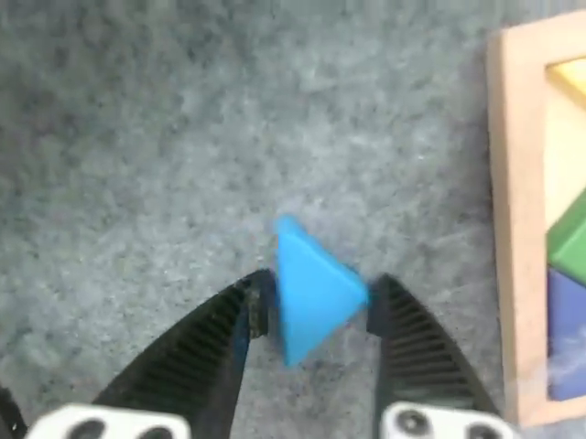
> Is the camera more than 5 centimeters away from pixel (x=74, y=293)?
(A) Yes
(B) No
A
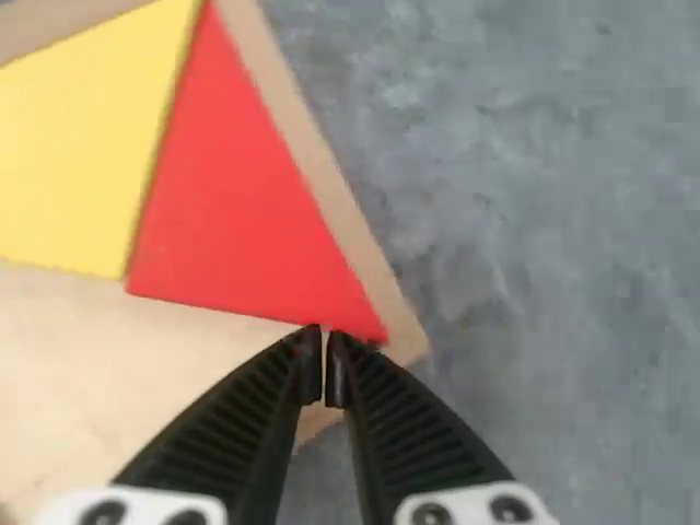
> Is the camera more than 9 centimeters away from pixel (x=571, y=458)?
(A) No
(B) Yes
B
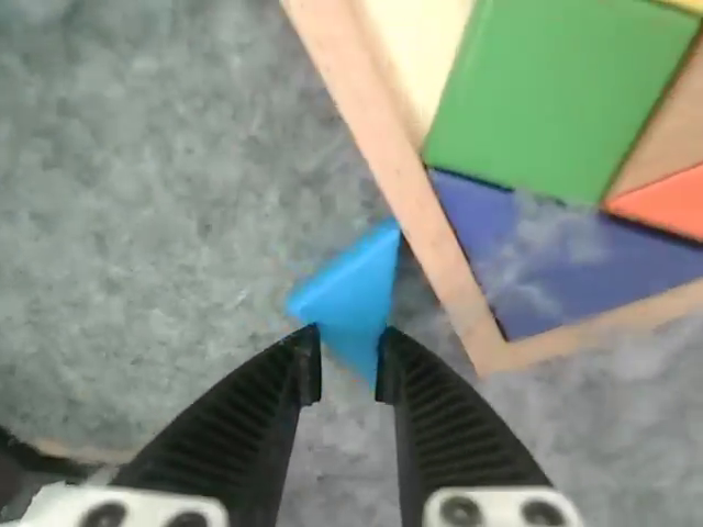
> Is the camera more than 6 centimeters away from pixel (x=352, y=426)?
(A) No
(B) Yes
B
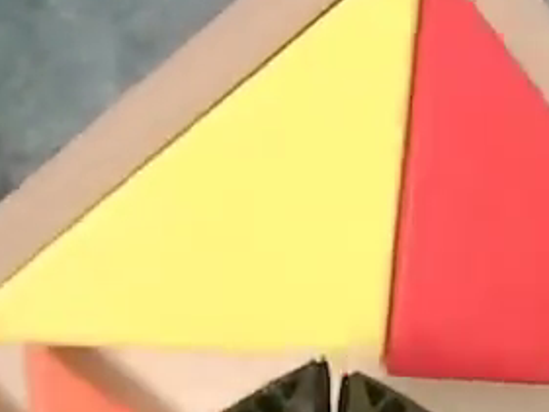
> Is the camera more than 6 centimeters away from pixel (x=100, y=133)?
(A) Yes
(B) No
A
